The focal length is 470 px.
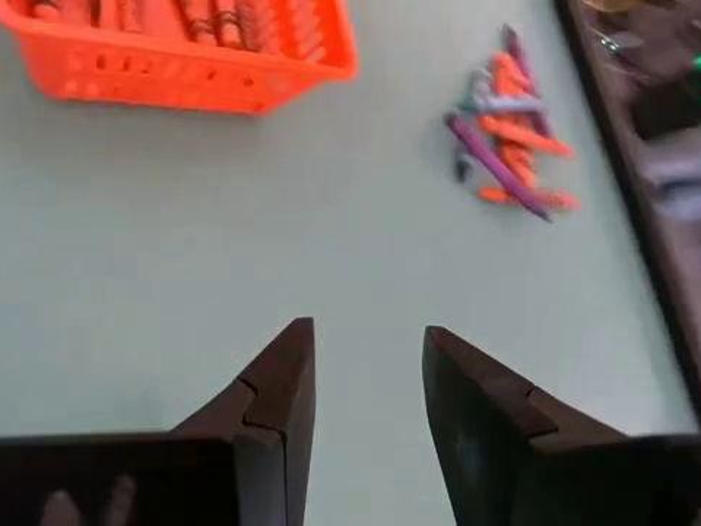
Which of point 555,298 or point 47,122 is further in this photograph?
point 555,298

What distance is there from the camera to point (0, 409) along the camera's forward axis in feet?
0.485

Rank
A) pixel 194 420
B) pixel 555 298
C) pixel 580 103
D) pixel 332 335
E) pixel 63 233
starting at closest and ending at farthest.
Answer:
pixel 194 420, pixel 63 233, pixel 332 335, pixel 555 298, pixel 580 103

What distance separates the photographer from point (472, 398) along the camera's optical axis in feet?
0.257

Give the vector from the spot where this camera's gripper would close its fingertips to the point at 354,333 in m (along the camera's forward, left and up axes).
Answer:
(0.117, 0.004, -0.014)

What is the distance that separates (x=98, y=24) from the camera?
7.26 inches

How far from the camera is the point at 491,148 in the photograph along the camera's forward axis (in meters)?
0.311

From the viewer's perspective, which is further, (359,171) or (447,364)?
(359,171)

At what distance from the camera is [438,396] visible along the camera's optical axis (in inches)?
3.68

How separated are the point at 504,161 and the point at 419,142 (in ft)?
0.219

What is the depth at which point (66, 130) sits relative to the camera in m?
0.178

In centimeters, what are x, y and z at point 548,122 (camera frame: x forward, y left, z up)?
(35.3, -14.4, 10.3)

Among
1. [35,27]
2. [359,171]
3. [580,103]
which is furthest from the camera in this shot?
[580,103]

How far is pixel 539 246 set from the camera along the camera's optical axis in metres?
0.324

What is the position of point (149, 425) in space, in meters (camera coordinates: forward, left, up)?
(0.170, 0.074, -0.060)

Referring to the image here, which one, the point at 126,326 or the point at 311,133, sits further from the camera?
the point at 311,133

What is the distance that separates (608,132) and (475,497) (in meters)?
0.400

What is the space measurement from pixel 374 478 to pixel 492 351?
10.4cm

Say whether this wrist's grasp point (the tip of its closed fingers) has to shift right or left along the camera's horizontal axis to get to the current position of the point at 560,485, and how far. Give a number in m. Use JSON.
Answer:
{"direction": "right", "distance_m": 0.019}

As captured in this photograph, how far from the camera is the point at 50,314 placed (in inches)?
6.36

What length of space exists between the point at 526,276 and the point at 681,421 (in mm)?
189

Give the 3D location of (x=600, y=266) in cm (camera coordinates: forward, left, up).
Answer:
(35.9, -18.5, -0.3)

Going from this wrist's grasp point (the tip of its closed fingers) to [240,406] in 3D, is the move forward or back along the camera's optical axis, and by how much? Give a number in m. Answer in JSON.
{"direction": "back", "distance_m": 0.043}

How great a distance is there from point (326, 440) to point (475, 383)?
14.5 cm

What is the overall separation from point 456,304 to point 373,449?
3.69 inches

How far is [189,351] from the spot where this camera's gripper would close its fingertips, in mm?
103

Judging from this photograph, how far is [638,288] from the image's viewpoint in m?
0.382
